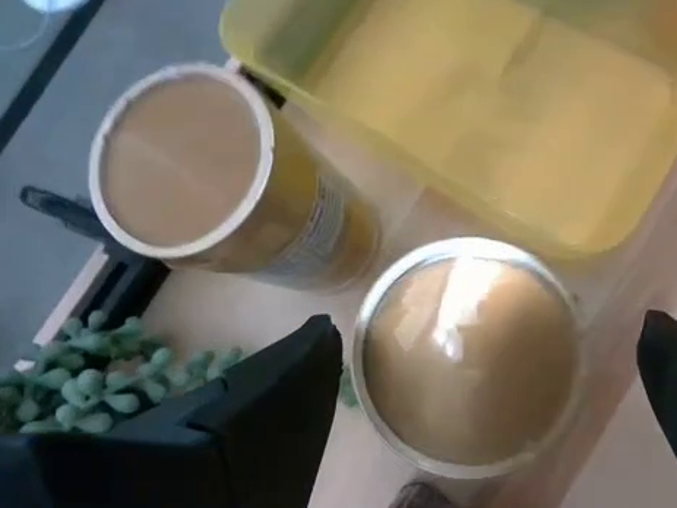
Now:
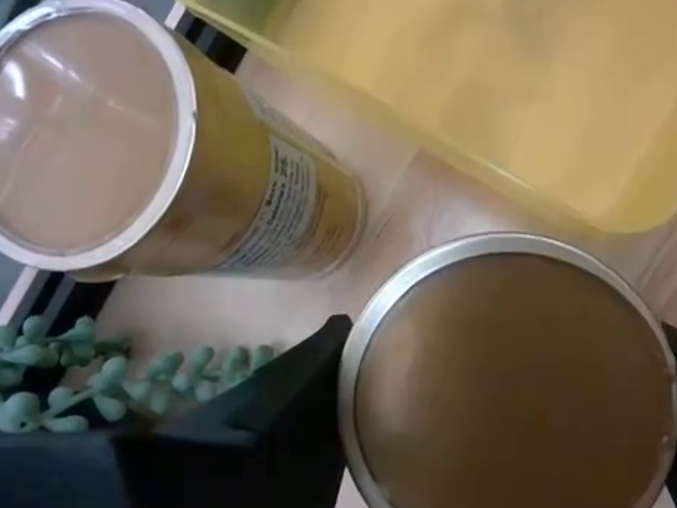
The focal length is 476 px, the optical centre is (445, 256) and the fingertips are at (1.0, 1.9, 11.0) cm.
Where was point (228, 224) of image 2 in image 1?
[284, 232]
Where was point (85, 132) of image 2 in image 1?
[187, 158]
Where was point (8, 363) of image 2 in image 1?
[75, 348]
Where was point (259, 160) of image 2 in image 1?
[308, 186]
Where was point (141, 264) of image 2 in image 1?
[220, 257]
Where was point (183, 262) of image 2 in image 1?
[246, 261]
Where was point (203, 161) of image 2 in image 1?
[273, 182]
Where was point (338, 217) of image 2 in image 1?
[359, 238]
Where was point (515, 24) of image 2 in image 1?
[511, 89]
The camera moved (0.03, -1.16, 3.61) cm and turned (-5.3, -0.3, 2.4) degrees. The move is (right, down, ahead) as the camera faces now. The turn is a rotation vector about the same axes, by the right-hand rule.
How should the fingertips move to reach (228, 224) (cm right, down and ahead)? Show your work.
Match in image 1: (284, 232)
Lens distortion: small
Without the rotation = (284, 232) rotated by (5.3, 0.3, -2.4) degrees = (284, 194)
Shift in x = 284 − 228 = 56 px
Pixels from centre = 284 − 445 = -161 px
Depth = (focal length × move right − pixels from centre × move ahead) / shift = (476 × 0.03 − (-161) × 3.61) / 56 = (14.28 − (-581.21)) / 56 = 595.49 / 56 = 10.6 cm
Right of the camera = (x − centre x) × depth / focal length = (228 − 445) × 10.6 / 476 = -4.8 cm
Down from the camera = (y − centre y) × depth / focal length = (224 − 256) × 10.6 / 476 = -0.7 cm
From the fingertips = (right, down, depth) − fingertips = (-4.8, -0.7, 10.6) − (1.0, 1.9, 11.0) = (-5.8, -2.6, -0.4) cm
Is that point where the fingertips would close? no
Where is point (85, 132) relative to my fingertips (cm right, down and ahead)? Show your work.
Match in image 1: (187, 158)
Lens distortion: small
Without the rotation = (187, 158) rotated by (5.3, 0.3, -2.4) degrees = (180, 123)
Shift in x = 180 − 85 = 95 px
Pixels from centre = 180 − 445 = -265 px
Depth = (focal length × move right − pixels from centre × move ahead) / shift = (476 × 0.03 − (-265) × 3.61) / 95 = (14.28 − (-956.65)) / 95 = 970.93 / 95 = 10.2 cm
Right of the camera = (x − centre x) × depth / focal length = (85 − 445) × 10.2 / 476 = -7.7 cm
Down from the camera = (y − centre y) × depth / focal length = (132 − 256) × 10.2 / 476 = -2.7 cm
From the fingertips = (right, down, depth) − fingertips = (-7.7, -2.7, 10.2) − (1.0, 1.9, 11.0) = (-8.7, -4.6, -0.8) cm
Is that point where the fingertips would close? no
